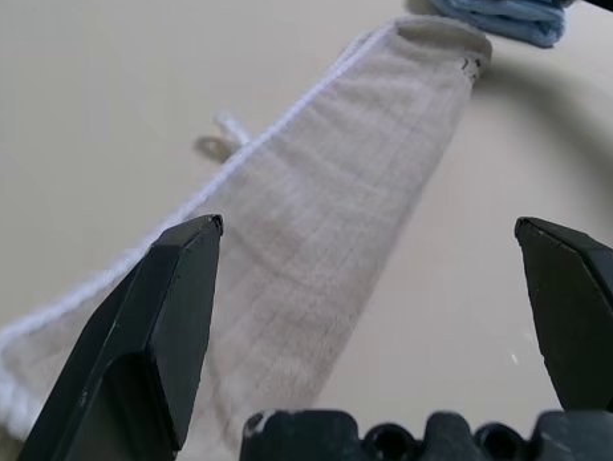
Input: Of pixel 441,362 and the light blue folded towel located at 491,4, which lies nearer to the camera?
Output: pixel 441,362
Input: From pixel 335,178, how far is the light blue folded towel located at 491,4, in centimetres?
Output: 32.6 centimetres
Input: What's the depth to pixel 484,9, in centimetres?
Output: 52.1 centimetres
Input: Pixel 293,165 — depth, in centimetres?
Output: 32.9 centimetres
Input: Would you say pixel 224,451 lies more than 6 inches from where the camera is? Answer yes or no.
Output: yes
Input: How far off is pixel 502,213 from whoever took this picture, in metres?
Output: 0.332 metres
